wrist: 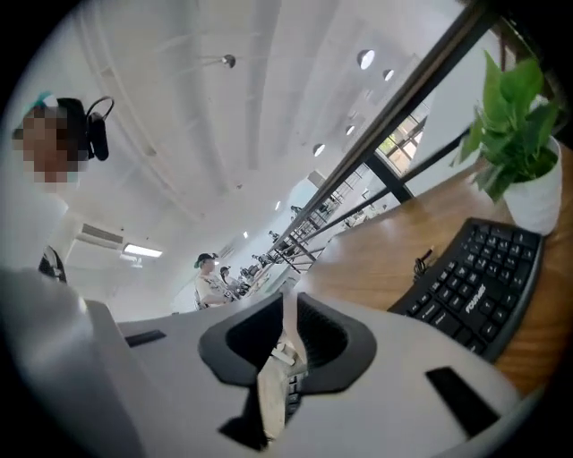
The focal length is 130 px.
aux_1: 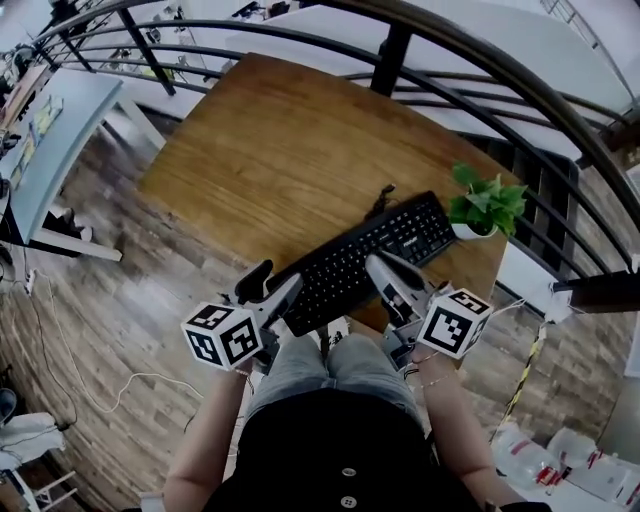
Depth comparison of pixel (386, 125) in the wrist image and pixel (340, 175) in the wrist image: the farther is pixel (340, 175) in the wrist image.
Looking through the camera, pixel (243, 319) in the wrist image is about 0.063 m away.
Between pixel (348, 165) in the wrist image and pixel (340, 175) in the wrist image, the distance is 0.076 m.
